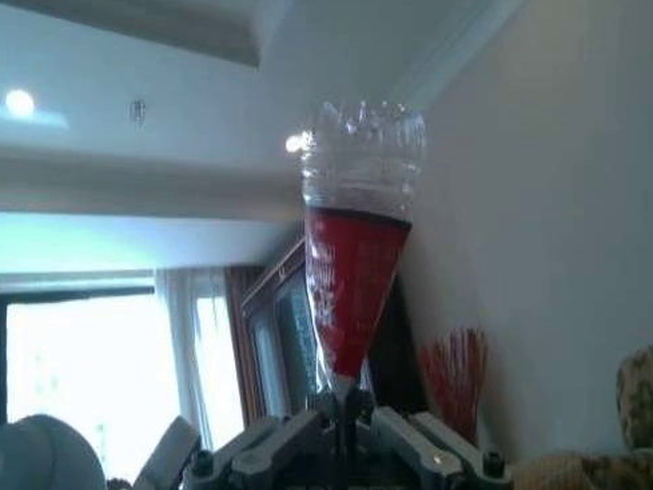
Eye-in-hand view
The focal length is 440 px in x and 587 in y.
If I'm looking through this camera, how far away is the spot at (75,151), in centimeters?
256.8
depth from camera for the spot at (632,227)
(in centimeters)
183.0
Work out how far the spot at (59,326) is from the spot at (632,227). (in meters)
4.000
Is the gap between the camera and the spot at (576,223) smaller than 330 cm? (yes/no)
yes
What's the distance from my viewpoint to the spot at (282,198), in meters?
3.608
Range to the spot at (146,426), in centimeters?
371.9
